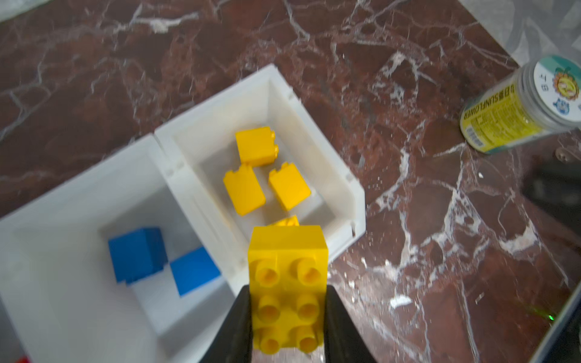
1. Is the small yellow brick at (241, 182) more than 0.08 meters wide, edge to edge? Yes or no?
no
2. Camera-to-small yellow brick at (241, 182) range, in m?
0.212 meters
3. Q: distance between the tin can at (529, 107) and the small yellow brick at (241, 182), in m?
0.323 meters
